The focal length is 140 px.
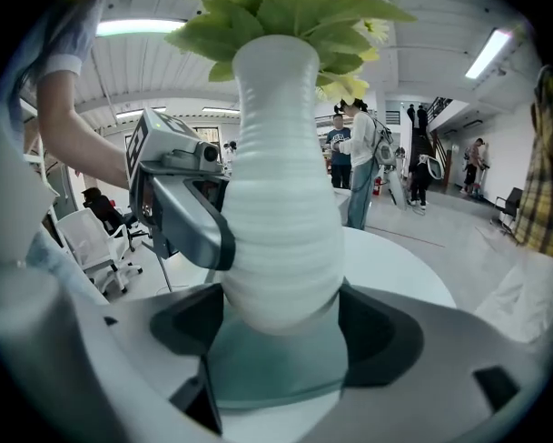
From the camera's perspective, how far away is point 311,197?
0.062 meters

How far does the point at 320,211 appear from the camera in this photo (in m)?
0.064

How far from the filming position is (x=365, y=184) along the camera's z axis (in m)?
1.123

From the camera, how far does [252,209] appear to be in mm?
62

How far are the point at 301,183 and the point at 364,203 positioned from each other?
1428mm

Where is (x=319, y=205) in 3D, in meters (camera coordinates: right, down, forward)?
(0.020, -0.008, 0.064)

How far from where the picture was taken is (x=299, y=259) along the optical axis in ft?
0.197

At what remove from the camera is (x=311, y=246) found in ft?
0.203

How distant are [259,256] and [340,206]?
139.0 cm

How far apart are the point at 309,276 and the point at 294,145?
0.064 meters

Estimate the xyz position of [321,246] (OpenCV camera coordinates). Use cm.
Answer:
(2.2, 1.2, 6.5)

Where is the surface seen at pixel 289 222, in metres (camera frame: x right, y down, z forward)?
(0.006, 0.000, 0.059)

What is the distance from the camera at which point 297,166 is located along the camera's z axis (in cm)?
6.0

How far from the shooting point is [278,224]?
0.059 m

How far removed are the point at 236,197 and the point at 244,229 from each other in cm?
1.7

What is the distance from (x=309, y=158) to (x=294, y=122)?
0.020 meters

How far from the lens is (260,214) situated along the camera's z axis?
61 millimetres
